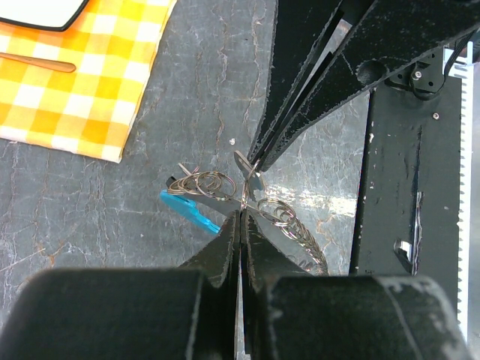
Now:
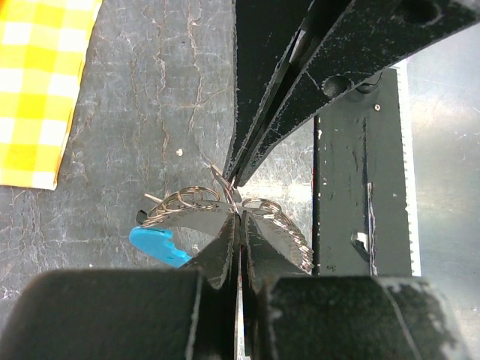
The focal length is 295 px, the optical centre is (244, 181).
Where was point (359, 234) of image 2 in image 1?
[403, 243]
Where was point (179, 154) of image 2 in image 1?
[232, 143]
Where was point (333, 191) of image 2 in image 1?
[379, 196]
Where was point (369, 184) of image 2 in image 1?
[419, 193]
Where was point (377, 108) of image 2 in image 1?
[436, 117]
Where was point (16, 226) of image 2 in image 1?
[84, 192]
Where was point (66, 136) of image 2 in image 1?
[133, 117]
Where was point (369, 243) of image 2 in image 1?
[413, 253]
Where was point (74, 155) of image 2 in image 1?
[138, 134]
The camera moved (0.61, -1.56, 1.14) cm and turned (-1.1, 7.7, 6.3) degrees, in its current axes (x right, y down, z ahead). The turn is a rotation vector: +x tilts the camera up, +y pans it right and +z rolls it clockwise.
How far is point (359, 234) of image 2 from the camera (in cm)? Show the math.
In image 1: (403, 243)
Lens distortion: small
Without the rotation = (403, 243) rotated by (1.1, -7.7, -6.3) degrees = (360, 219)
Parallax in y = 219 - 234 = -15 px
Pixels from centre = 219 - 181 = 38 px
Depth = (focal length * move down - pixels from centre * move ahead) / parallax = (295 * (-1.56) - 38 * 1.14) / (-15) = (-460.2 - 43.32) / (-15) = -503.52 / (-15) = 33.6 cm
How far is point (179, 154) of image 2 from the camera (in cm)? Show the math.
In image 1: (232, 143)
Lens distortion: small
Without the rotation = (232, 143) rotated by (1.1, -7.7, -6.3) degrees = (187, 140)
Parallax in y = 140 - 154 = -14 px
Pixels from centre = 140 - 181 = -41 px
Depth = (focal length * move down - pixels from centre * move ahead) / parallax = (295 * (-1.56) - (-41) * 1.14) / (-14) = (-460.2 - (-46.74)) / (-14) = -413.46 / (-14) = 29.5 cm
